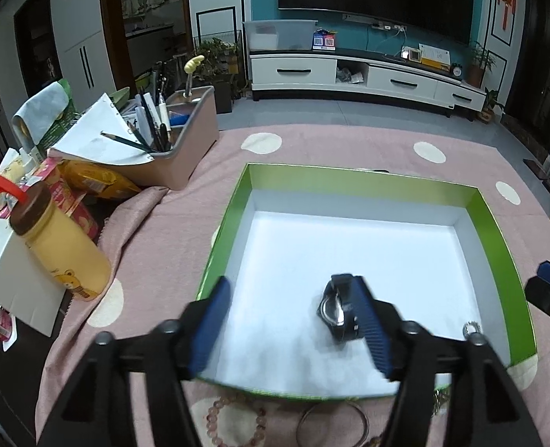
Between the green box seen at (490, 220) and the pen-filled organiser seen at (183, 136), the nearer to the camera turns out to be the green box.
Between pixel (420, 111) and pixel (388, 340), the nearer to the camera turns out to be pixel (388, 340).
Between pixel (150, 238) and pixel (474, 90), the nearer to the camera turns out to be pixel (150, 238).
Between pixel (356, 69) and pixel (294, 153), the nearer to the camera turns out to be pixel (294, 153).
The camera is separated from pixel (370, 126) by 1.362 metres.
